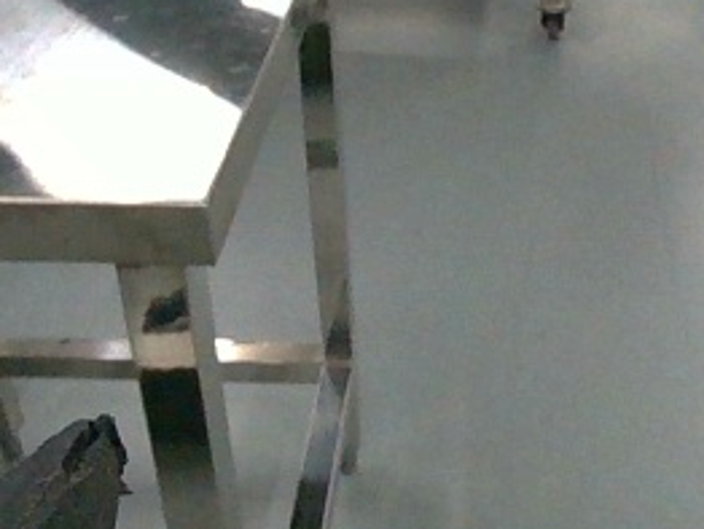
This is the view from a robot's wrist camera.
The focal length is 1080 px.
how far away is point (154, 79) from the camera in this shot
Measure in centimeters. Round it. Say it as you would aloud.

sixty-eight centimetres

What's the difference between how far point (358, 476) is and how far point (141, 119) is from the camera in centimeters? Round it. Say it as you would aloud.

eighty-four centimetres

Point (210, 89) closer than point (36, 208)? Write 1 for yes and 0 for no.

0

